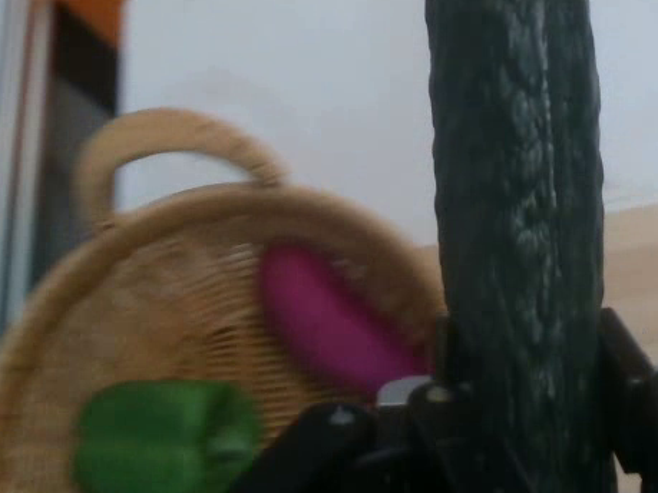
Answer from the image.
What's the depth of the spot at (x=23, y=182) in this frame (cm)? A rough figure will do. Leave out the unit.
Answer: 57
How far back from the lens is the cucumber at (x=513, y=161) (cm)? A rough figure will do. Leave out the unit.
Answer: 15
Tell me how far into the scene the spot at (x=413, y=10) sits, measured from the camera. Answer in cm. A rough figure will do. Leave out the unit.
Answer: 51
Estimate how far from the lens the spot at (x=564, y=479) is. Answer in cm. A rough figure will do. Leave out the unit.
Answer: 15
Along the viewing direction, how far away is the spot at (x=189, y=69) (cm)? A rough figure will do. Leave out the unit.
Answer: 55
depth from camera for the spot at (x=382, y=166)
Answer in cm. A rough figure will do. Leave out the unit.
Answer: 48
